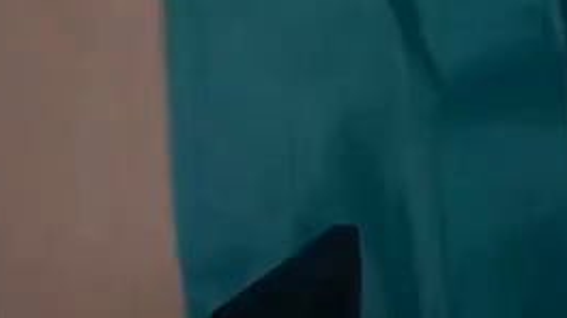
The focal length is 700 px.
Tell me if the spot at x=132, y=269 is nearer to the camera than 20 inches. yes
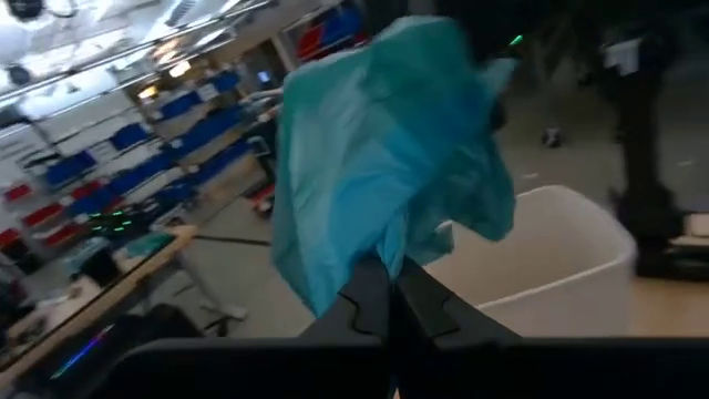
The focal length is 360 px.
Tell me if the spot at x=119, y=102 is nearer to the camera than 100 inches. no
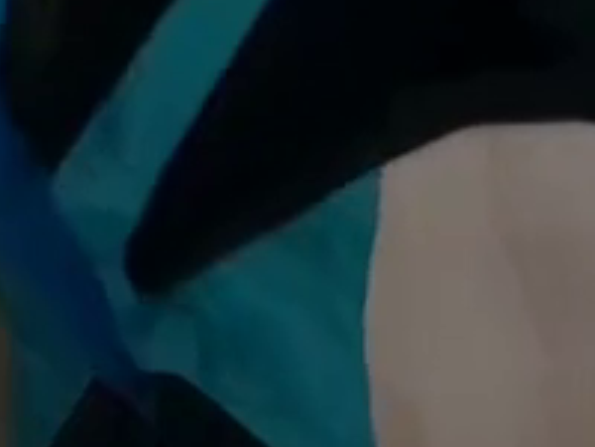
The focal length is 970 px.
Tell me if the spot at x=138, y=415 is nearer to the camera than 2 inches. no
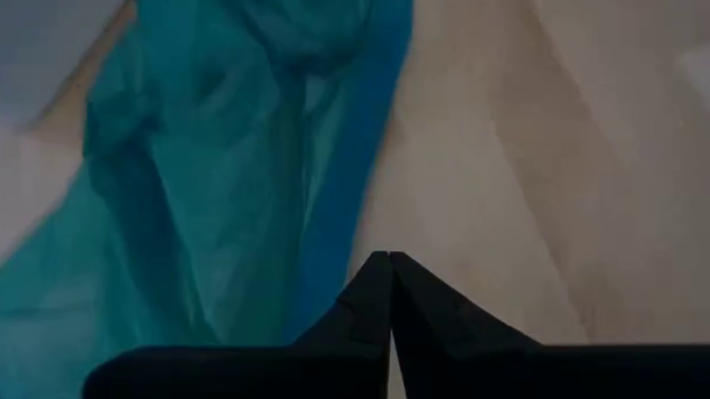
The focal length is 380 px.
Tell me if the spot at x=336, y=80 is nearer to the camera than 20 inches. yes
